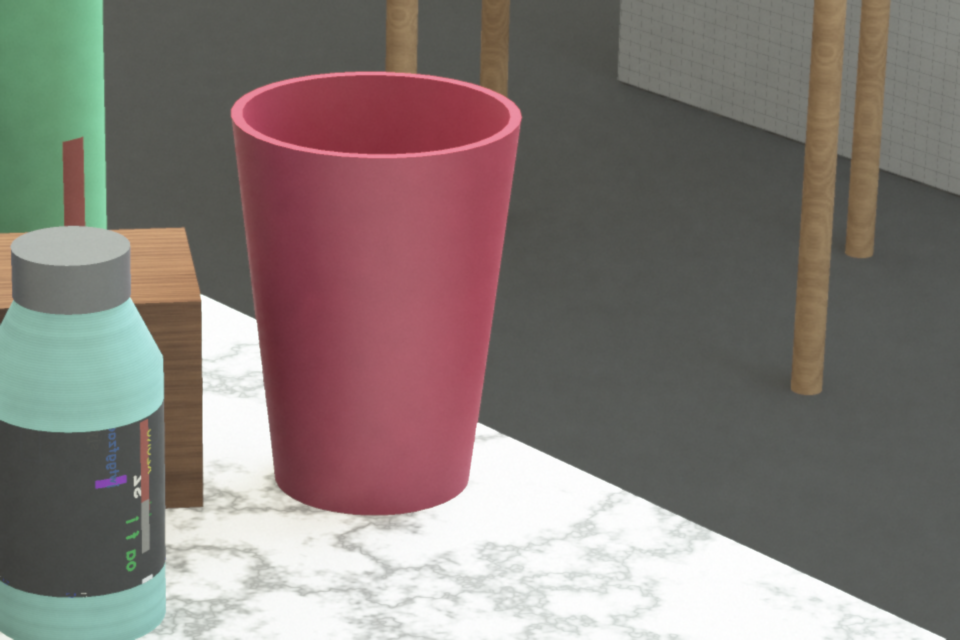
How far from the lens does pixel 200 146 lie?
3.597 metres

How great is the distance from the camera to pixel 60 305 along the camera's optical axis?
0.824 meters

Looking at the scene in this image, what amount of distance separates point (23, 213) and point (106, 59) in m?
2.915

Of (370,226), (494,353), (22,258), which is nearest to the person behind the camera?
(22,258)

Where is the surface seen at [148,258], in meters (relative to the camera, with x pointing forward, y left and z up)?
(0.944, 0.095, 0.018)

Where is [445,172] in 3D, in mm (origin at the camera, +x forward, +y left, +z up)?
(889, 9, 40)

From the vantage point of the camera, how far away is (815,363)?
2.950m

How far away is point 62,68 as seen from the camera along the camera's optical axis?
1.004 metres

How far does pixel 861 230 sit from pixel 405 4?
0.612 meters

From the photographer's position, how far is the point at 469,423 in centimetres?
93.9

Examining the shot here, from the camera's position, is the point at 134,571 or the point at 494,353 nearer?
the point at 134,571

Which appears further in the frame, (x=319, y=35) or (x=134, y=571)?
(x=319, y=35)

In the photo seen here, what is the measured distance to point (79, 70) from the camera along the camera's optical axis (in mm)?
1010

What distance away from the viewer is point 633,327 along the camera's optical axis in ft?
10.199

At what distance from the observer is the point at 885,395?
9.720 feet

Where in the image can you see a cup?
(374,278)

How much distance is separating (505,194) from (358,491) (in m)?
0.093

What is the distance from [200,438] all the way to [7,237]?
0.088 meters
